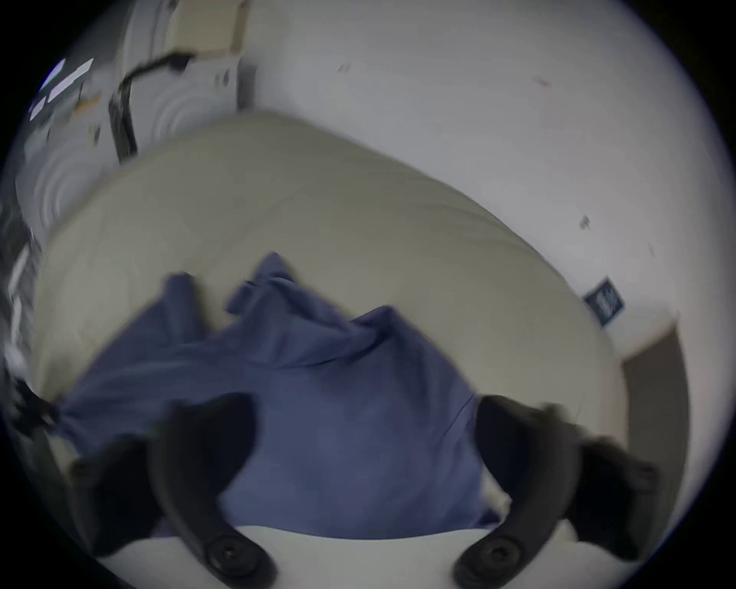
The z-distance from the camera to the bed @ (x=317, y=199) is 36.9 centimeters.
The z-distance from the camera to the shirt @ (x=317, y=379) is 20.6 centimeters.
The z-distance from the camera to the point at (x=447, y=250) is 37.5 centimeters.
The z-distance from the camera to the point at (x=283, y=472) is 14.8 centimeters.
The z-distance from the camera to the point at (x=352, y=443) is 17.7 centimeters.
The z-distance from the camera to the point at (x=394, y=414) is 19.5 centimeters.
